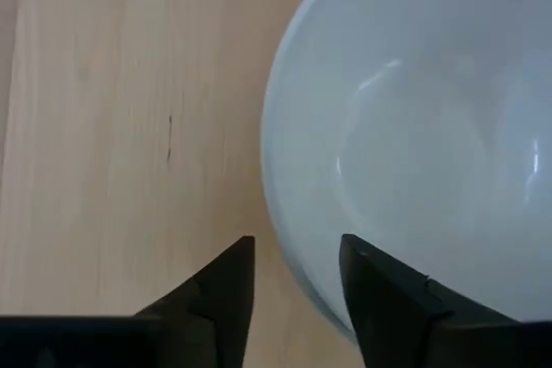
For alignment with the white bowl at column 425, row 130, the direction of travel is right.
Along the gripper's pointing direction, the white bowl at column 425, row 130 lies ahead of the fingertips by 1.9 inches.
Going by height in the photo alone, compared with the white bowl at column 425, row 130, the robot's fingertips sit lower.
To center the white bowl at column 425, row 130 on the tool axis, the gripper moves 2.4 inches to the right and 1.2 inches up.
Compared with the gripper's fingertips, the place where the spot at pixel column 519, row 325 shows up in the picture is lower.
